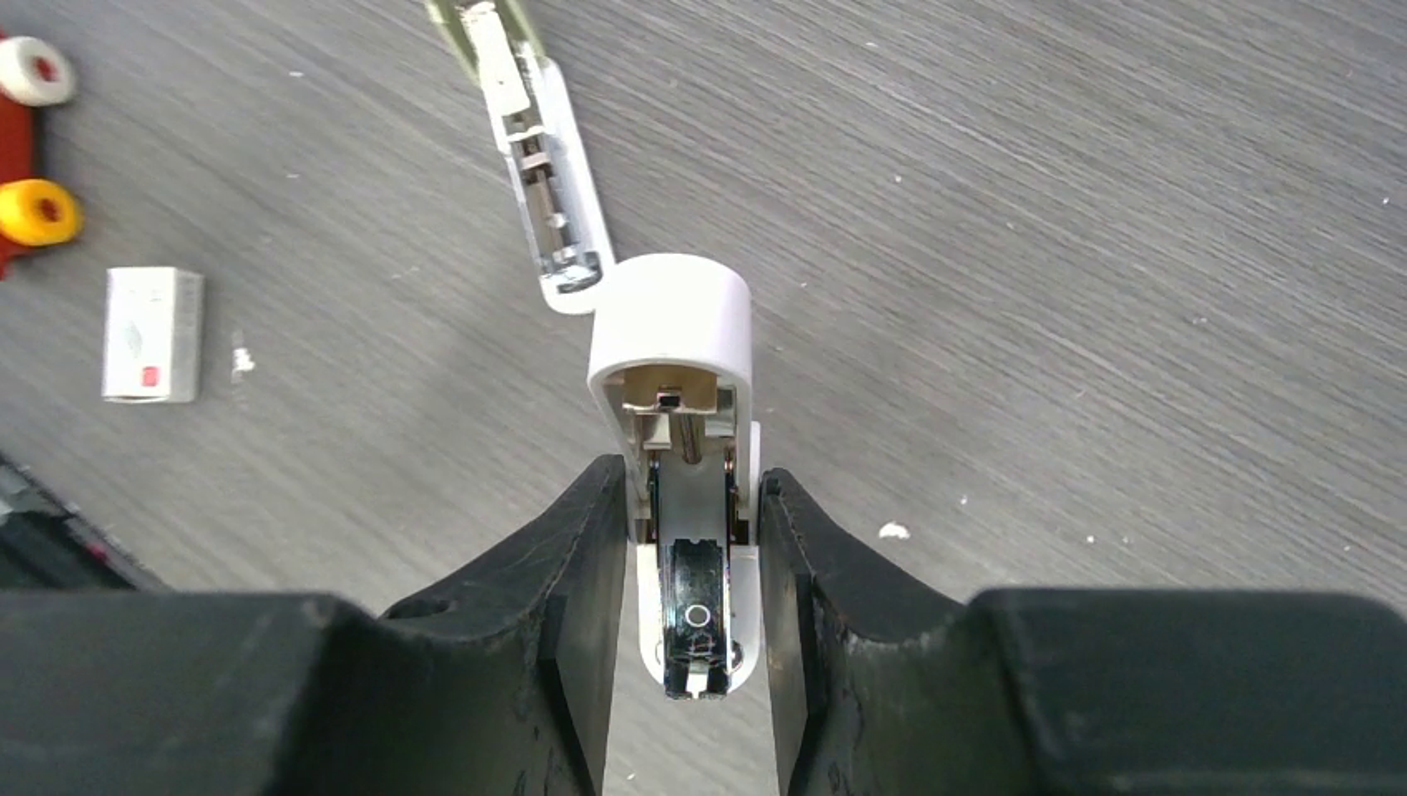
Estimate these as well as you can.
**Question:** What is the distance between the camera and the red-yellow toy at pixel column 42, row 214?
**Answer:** 30.9 centimetres

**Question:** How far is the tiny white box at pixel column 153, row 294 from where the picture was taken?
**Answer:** 29.7 centimetres

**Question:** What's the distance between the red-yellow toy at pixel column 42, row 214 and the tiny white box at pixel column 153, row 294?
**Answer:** 6.9 centimetres

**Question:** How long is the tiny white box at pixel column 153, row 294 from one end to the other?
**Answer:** 5.6 centimetres

